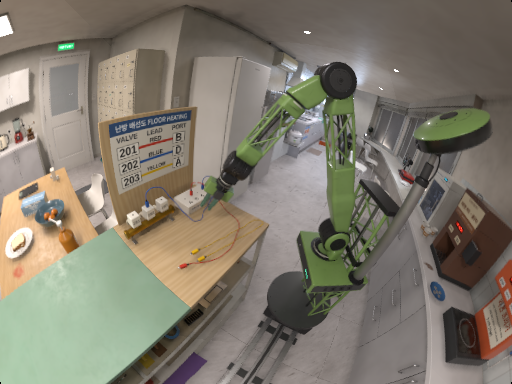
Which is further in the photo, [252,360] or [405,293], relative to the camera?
[252,360]

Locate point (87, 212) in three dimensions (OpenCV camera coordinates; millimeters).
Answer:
(-1431, 174, 1183)

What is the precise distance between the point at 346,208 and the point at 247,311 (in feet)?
3.724

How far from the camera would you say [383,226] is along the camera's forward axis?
2.665 m

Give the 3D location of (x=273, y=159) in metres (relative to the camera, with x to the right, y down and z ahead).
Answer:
(0.359, -0.666, 3.889)

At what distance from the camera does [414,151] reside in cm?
287.6

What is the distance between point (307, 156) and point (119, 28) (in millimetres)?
4876

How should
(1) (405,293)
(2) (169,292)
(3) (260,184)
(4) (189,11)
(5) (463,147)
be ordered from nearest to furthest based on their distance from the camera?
(5) (463,147)
(2) (169,292)
(1) (405,293)
(4) (189,11)
(3) (260,184)

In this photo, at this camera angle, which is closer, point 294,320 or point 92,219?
point 294,320

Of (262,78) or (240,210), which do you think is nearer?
(240,210)

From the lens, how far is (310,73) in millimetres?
4895

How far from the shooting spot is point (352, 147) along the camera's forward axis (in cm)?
61.3

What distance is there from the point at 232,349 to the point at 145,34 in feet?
11.046

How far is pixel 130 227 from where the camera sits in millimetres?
730

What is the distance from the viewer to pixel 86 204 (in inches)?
49.81

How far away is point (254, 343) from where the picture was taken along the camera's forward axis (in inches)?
41.50

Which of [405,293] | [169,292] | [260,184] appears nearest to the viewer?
[169,292]

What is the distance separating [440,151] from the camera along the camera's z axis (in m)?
0.360

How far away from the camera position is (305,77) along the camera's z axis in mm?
4684

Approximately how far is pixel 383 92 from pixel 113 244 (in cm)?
583.3

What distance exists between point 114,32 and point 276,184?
3.817 meters

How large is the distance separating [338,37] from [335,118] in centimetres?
535.9

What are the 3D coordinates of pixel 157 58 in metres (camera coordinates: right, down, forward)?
(-1.034, -1.402, 1.489)
